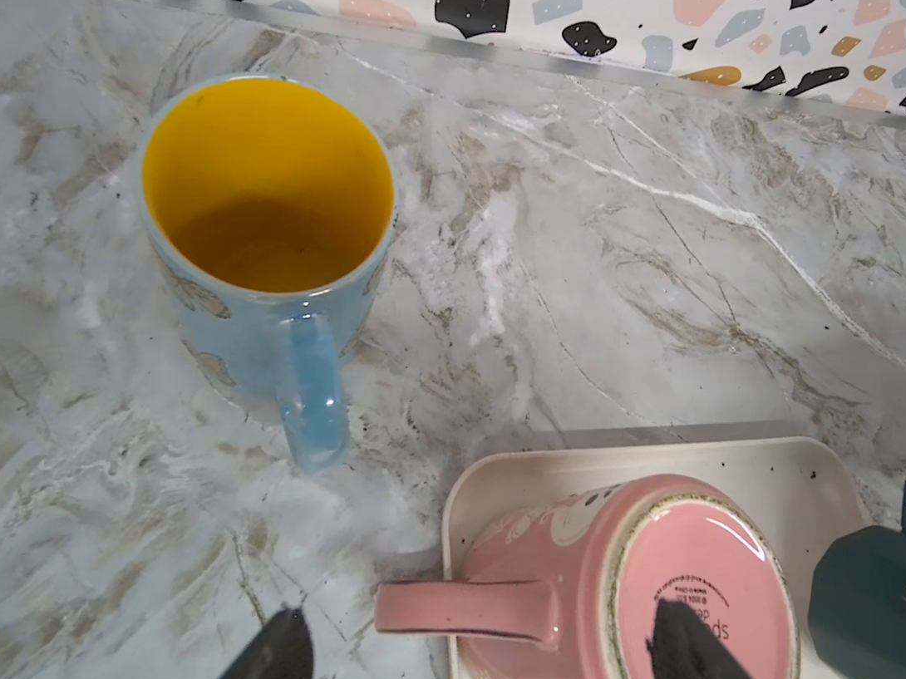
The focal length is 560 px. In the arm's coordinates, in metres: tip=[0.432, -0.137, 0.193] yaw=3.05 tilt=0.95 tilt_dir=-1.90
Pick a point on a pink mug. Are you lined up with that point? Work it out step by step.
Pink mug: pixel (706, 576)
Where the gripper would land if lowered straight down: (353, 625)
Gap right in the image ~ 0.099 m
Gap up in the image ~ 0.014 m
Image right, in the arm's axes = (cos(yaw), sin(yaw)) = (cos(3.05), sin(3.05)) = (-0.996, 0.091)
Image up, in the arm's axes = (-sin(yaw), cos(yaw)) = (-0.091, -0.996)
Move = gap right * image right + gap up * image up = 0.099 * (-0.996, 0.091) + 0.014 * (-0.091, -0.996) = (-0.100, -0.005) m
Target = tip + move = (0.432, -0.137) + (-0.100, -0.005) = (0.332, -0.142) m
Distance to move = sqrt((-0.100)**2 + (-0.005)**2) = 0.100 m
Lined up (within 0.02 m)? 0.100 >= 0.02, so no
